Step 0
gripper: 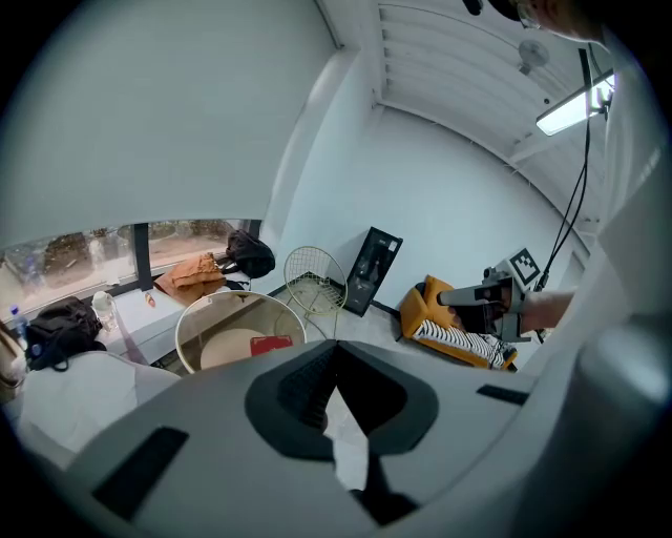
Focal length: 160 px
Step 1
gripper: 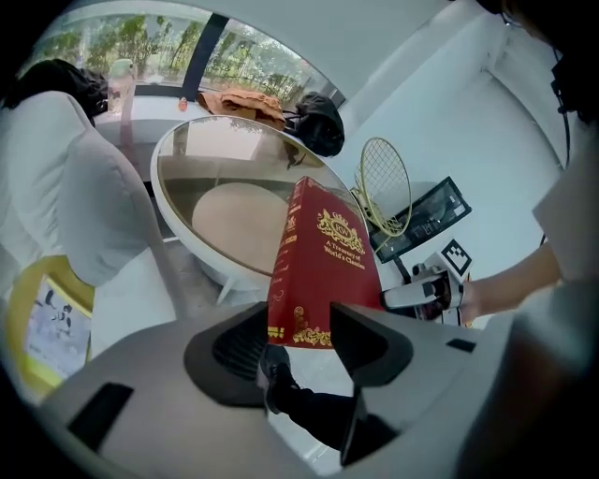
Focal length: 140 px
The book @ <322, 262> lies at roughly 16.7cm from the camera.
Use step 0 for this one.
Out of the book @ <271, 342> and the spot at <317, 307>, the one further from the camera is the spot at <317, 307>.
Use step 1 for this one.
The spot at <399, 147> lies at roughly 126.5cm from the camera.
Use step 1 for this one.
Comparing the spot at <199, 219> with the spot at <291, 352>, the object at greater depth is the spot at <291, 352>.
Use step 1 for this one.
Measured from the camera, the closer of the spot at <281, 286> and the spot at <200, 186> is the spot at <281, 286>.
